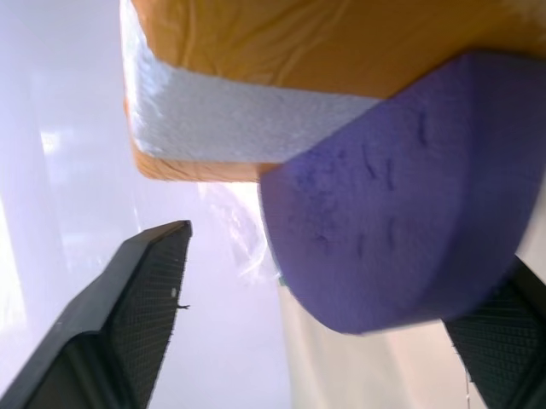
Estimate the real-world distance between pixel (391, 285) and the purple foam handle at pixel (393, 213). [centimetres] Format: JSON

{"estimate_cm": 1.4}

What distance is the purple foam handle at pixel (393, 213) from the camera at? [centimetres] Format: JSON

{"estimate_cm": 6.0}

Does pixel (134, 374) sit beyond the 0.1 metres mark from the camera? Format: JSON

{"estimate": false}

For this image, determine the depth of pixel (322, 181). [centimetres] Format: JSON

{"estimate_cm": 7.7}

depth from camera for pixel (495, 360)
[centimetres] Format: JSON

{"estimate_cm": 7.0}

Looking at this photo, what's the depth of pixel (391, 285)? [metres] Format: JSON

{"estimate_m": 0.063}

